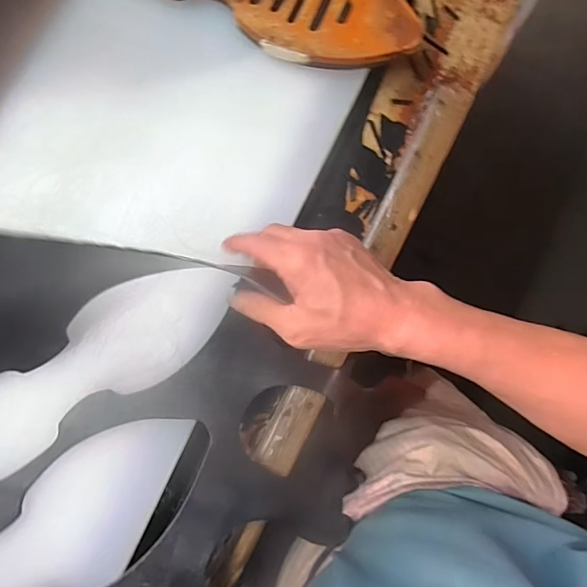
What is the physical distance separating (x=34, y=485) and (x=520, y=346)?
1.287 ft

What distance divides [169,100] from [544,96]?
1.48 metres

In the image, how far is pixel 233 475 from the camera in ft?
1.25

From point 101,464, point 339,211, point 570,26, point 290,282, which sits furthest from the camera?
point 570,26

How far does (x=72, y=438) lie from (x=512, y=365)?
34.6cm

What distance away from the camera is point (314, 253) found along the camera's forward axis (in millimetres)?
307

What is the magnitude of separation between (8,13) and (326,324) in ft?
1.51

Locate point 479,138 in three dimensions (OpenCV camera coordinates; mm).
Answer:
(666, -554, 1560)

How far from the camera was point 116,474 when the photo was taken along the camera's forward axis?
15.39 inches

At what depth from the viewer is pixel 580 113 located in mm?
1386

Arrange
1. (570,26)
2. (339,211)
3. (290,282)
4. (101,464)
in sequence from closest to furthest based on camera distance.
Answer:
(290,282) → (101,464) → (339,211) → (570,26)

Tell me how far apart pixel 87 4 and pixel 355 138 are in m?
0.27

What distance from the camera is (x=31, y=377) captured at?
386mm

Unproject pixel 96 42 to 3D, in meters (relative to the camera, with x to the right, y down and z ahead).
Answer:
(-0.175, -0.223, 0.397)

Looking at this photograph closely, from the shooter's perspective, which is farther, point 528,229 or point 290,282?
point 528,229

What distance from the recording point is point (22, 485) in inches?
15.00

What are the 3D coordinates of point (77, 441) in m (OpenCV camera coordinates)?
(-0.177, 0.121, 0.384)

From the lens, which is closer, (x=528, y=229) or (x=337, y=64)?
(x=337, y=64)

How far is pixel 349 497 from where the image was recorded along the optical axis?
0.46 m

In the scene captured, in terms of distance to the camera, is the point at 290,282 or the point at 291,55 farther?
the point at 291,55

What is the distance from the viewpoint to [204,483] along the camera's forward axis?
1.234 feet

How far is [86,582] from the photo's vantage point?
38.8 cm

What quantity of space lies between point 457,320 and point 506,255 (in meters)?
1.40
